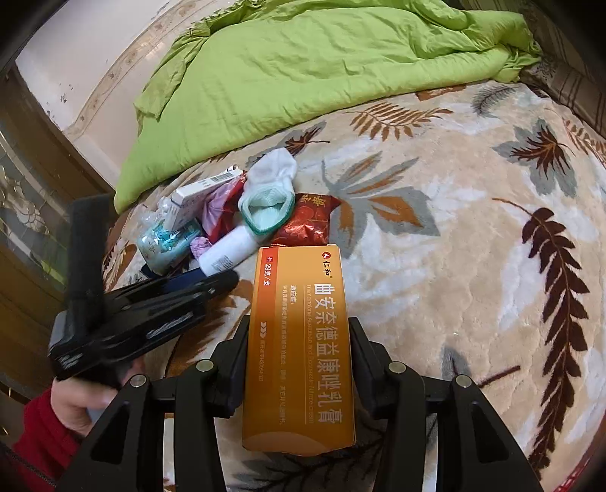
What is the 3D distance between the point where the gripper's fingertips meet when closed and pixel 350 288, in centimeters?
5.1

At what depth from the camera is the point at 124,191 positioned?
521 mm

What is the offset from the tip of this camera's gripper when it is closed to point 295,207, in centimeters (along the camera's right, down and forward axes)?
(-0.4, -8.3, 6.6)

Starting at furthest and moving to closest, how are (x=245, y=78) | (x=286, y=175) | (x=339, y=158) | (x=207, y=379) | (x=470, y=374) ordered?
1. (x=245, y=78)
2. (x=339, y=158)
3. (x=286, y=175)
4. (x=470, y=374)
5. (x=207, y=379)

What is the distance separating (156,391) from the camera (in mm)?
63

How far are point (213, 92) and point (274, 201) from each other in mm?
418

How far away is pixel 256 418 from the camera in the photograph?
3.09 inches

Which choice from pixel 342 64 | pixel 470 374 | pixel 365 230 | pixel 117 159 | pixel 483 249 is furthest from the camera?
pixel 117 159

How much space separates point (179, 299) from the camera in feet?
0.477

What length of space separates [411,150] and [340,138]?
0.111 meters

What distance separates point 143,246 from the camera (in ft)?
0.752

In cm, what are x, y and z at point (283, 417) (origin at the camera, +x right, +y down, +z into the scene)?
(-0.6, 6.2, 7.8)

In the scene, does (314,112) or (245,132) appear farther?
(245,132)

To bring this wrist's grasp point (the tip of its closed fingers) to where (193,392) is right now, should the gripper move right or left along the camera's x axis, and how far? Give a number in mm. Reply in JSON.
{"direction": "left", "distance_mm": 36}

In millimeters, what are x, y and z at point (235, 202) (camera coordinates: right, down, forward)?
(-65, -61, 225)

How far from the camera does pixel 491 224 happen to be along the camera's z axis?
132mm

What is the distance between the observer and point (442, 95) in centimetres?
26.5

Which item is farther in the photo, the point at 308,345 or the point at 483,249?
the point at 483,249

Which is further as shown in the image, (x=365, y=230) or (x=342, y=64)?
(x=342, y=64)

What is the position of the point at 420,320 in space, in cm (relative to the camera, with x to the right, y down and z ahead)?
(7.4, 3.6, 12.4)

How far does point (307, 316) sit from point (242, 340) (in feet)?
0.104

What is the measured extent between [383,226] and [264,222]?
10.0cm

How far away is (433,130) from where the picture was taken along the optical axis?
0.721ft

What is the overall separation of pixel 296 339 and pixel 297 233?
10.4 cm

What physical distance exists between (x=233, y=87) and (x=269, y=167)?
347mm

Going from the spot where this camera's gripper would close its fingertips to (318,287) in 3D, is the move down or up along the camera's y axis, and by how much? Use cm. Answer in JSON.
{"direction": "up", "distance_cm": 2.4}

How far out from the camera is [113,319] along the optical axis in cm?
10.6
